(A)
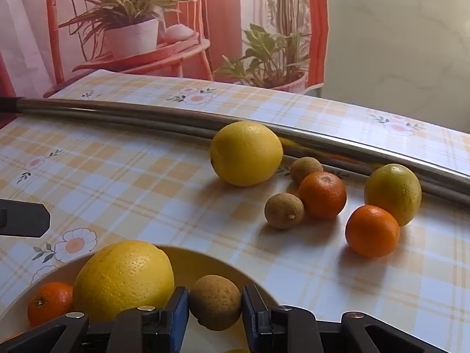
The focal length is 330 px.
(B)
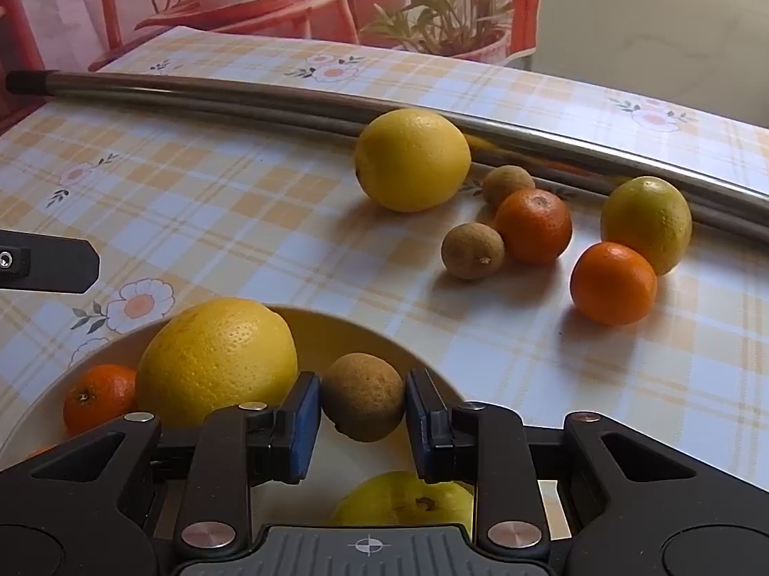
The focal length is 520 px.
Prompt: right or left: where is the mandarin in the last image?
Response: left

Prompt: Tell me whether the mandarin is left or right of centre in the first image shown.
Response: left

